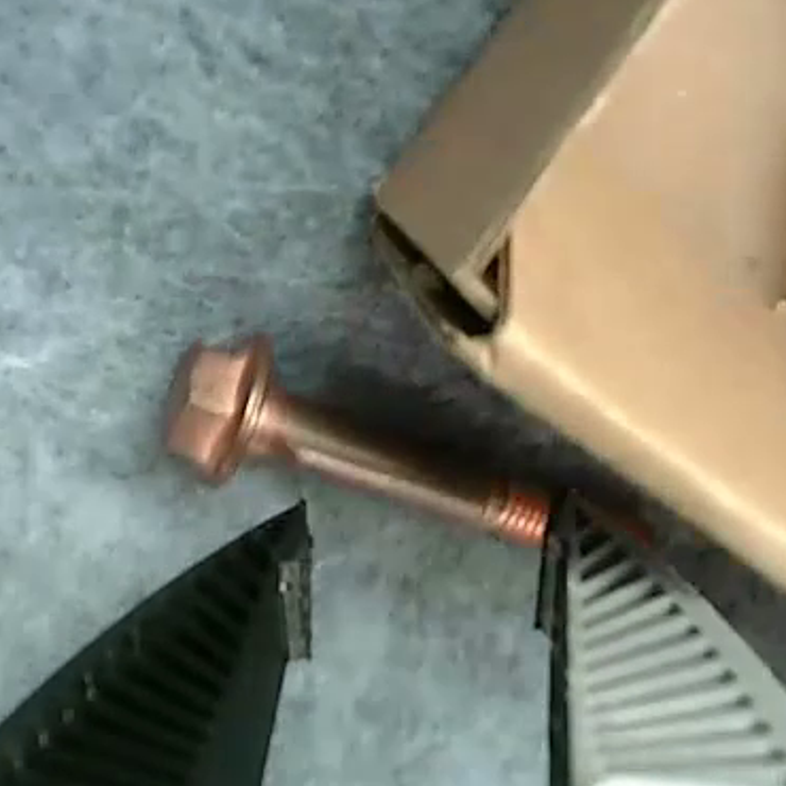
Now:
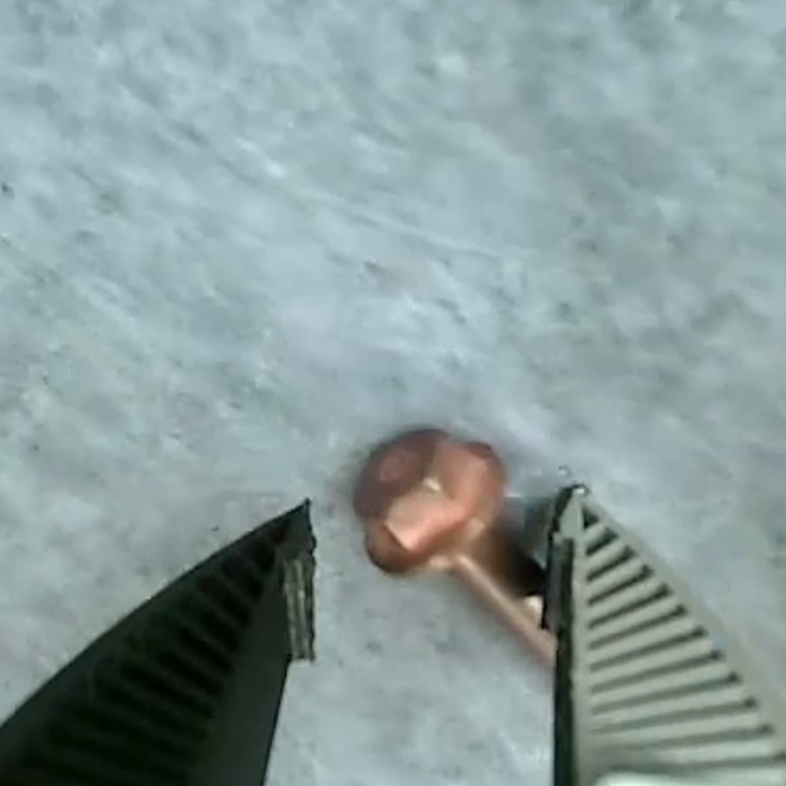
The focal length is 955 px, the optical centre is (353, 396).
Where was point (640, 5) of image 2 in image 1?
out of view
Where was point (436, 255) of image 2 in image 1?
out of view
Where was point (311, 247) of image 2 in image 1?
out of view
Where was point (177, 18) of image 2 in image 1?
out of view
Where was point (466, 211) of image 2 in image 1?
out of view
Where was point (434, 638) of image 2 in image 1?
out of view
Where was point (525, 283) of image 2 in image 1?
out of view
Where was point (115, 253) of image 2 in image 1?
out of view
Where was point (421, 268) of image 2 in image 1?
out of view
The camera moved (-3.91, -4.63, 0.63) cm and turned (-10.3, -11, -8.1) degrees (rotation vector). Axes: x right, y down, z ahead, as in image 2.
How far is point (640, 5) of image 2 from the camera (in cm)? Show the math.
In image 1: out of view, so can't triangulate
Estimated depth: about 9.7 cm
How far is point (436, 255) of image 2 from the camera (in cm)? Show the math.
In image 1: out of view, so can't triangulate
Estimated depth: about 11.1 cm
